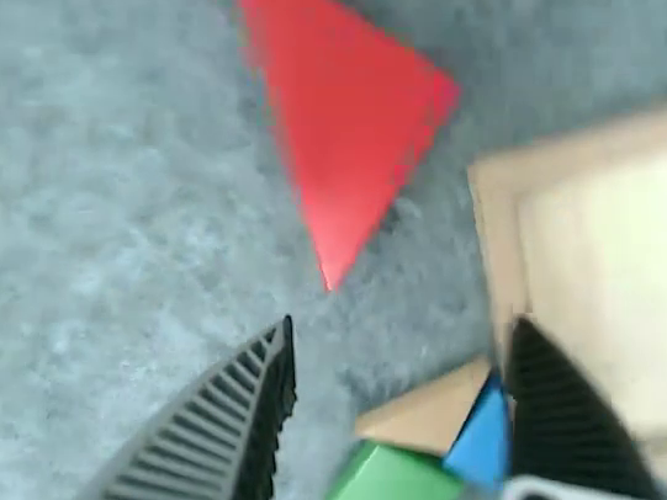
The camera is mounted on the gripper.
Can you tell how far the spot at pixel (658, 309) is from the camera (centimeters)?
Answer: 17.9
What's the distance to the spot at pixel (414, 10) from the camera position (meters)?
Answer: 0.146
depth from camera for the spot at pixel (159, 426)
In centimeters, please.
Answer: 9.2
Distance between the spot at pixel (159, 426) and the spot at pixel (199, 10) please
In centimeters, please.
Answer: 10.5
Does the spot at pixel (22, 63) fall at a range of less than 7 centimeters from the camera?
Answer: No.
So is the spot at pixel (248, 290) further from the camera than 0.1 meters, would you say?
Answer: Yes.
